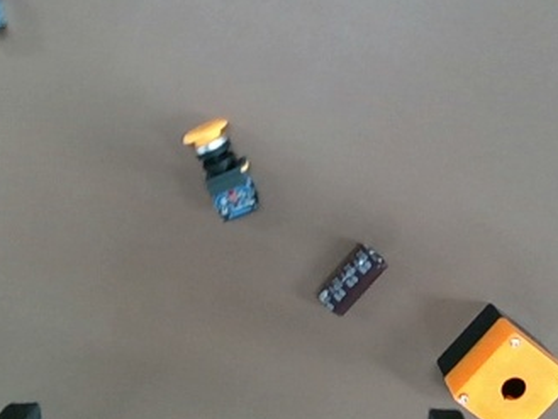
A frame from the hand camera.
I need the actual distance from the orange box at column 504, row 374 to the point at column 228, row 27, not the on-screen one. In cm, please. 36.9 centimeters.
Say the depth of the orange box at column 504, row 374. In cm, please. 55.3 centimeters.
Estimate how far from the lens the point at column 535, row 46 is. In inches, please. 21.4 inches.
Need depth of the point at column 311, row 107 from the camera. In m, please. 0.555 meters.
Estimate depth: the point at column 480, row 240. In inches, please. 23.1 inches.
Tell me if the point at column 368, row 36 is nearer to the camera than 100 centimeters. Yes.
